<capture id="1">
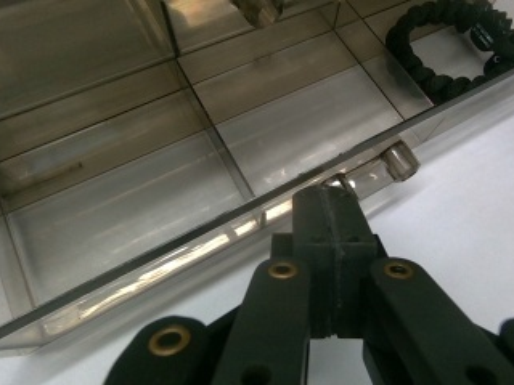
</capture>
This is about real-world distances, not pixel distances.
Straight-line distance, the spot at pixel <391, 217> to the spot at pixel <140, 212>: 9.1 cm.
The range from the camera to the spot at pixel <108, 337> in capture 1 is 11.1 cm.
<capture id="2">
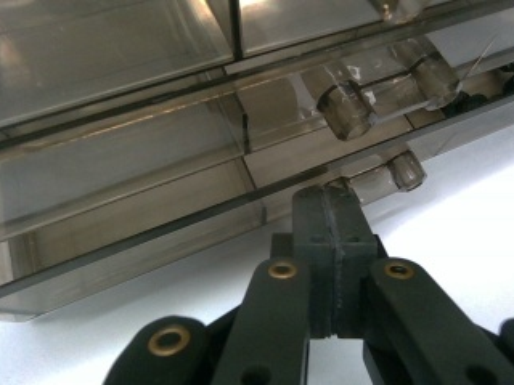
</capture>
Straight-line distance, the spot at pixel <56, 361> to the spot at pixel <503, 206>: 16.4 cm.
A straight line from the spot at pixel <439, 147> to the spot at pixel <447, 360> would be 10.0 cm long.
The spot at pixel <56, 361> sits 11.1 cm from the camera.
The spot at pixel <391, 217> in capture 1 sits 12.6 cm from the camera.
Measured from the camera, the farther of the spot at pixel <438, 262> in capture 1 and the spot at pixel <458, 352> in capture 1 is the spot at pixel <438, 262> in capture 1.
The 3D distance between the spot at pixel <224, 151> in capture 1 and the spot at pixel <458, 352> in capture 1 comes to 10.9 cm.
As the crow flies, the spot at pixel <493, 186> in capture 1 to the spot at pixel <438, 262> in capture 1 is 4.1 cm.
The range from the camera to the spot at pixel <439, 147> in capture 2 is 12.0 cm.
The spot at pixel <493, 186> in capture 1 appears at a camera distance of 13.0 cm.
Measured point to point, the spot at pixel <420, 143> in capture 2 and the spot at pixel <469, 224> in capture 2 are 4.5 cm apart.
